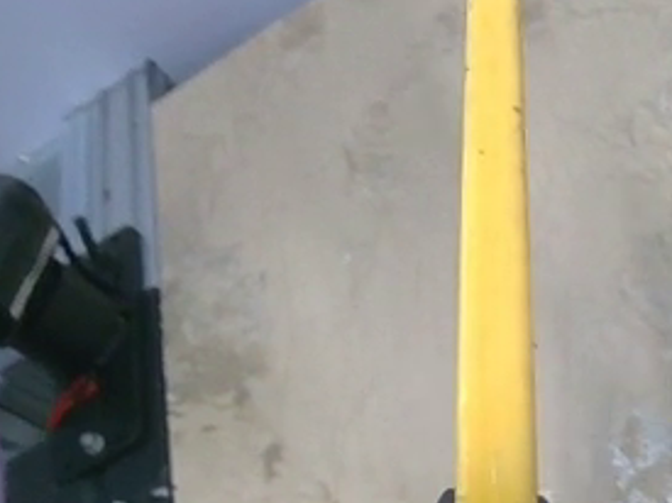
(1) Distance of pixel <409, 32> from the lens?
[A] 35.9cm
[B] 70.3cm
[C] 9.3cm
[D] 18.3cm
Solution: B
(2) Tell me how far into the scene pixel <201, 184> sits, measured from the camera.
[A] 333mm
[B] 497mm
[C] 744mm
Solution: C
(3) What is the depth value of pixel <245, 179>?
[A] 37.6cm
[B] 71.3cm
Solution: B
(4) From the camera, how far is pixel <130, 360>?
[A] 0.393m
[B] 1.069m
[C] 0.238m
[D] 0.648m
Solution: D
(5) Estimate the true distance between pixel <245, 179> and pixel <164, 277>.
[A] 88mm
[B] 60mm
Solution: A
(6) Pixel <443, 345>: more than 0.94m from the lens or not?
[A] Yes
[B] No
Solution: B
